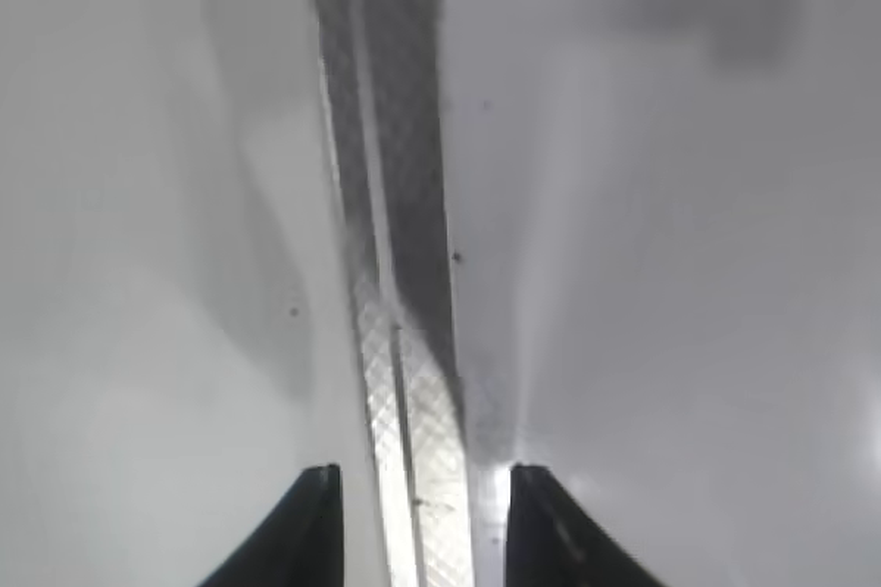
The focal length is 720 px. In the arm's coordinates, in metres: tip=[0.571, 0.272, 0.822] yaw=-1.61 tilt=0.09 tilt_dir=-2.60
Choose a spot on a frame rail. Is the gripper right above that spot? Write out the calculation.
Frame rail: pixel (412, 370)
Going straight down, the gripper lands at: (420, 454)
Gap right in the image ~ -0.002 m
Gap up in the image ~ 0.019 m
Image right, in the arm's axes = (cos(yaw), sin(yaw)) = (cos(-1.61), sin(-1.61)) = (-0.039, -0.999)
Image up, in the arm's axes = (-sin(yaw), cos(yaw)) = (0.999, -0.039)
Move = gap right * image right + gap up * image up = -0.002 * (-0.039, -0.999) + 0.019 * (0.999, -0.039) = (0.019, 0.001) m
Goal = tip + move = (0.571, 0.272) + (0.019, 0.001) = (0.590, 0.273) m
Length of the move = sqrt(0.019**2 + 0.001**2) = 0.019 m
Lined up (within 0.02 m)? 0.019 < 0.02, so yes
